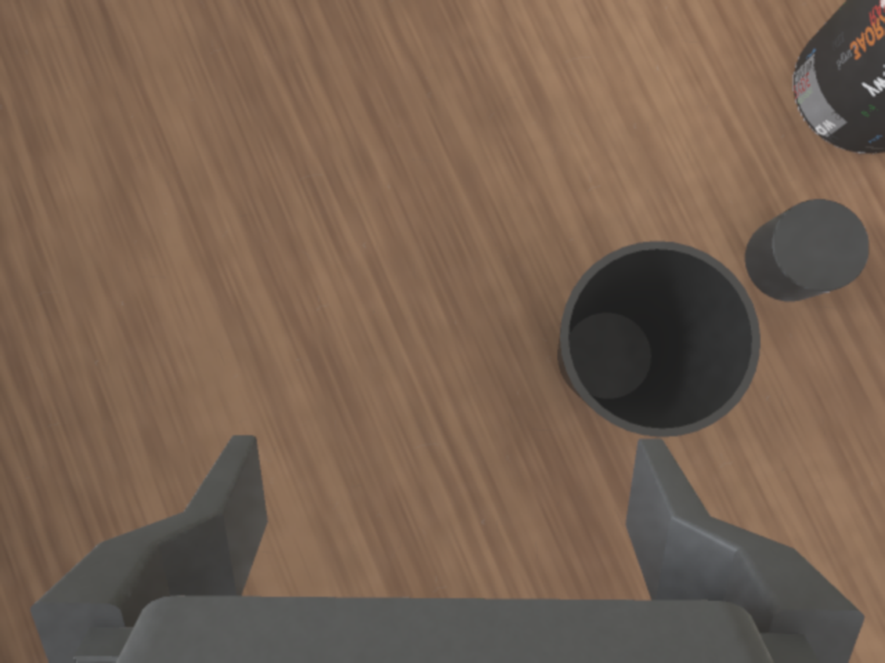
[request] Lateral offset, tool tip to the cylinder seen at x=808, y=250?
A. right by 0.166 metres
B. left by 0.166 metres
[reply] A
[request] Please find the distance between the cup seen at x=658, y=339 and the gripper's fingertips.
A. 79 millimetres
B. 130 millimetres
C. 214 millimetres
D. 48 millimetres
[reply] C
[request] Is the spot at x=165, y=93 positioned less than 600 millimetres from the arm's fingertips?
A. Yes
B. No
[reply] A
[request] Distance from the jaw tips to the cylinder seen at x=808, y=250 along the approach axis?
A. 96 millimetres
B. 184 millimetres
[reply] B
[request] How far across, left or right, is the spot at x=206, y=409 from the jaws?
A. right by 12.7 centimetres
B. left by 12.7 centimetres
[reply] B
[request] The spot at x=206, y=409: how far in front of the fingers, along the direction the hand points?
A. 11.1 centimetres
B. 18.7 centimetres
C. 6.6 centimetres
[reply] B
